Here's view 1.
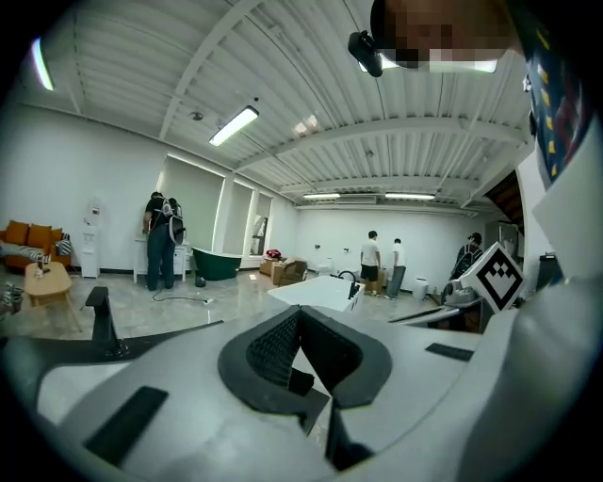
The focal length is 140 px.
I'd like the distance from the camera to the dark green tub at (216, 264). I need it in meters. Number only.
2.81
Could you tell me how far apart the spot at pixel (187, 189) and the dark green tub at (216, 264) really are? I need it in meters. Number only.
1.85
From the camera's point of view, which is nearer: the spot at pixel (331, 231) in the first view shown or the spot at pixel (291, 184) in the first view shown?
spot at pixel (291, 184) in the first view shown
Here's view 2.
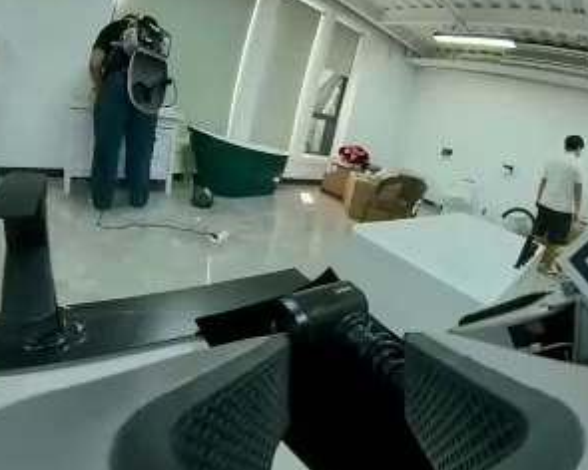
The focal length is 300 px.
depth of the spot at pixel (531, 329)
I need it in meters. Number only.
0.18
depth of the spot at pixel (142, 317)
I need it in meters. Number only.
0.39
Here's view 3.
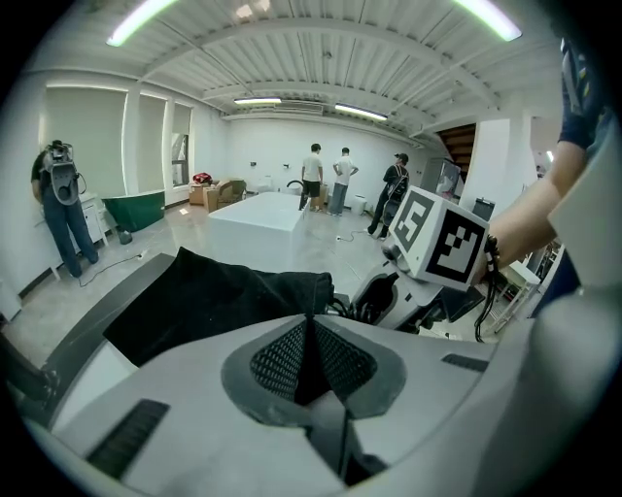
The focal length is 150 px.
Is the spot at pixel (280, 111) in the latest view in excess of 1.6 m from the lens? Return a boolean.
true
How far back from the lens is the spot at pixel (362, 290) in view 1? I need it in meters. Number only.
1.96
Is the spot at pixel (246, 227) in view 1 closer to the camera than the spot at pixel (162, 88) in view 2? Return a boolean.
false
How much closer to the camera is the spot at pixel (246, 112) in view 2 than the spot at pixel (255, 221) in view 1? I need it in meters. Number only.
0.97
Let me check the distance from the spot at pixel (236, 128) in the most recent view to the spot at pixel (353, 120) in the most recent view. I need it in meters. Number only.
3.78
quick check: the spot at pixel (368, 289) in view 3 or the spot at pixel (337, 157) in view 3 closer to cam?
spot at pixel (368, 289) in view 3
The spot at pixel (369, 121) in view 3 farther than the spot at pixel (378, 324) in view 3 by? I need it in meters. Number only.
3.27
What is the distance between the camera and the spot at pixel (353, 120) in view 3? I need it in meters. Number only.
3.48
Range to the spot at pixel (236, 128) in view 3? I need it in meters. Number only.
3.80
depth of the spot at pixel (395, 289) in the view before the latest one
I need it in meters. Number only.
1.28
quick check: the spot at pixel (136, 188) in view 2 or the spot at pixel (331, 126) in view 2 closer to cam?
spot at pixel (136, 188) in view 2
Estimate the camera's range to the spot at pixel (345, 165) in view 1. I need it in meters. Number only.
2.89
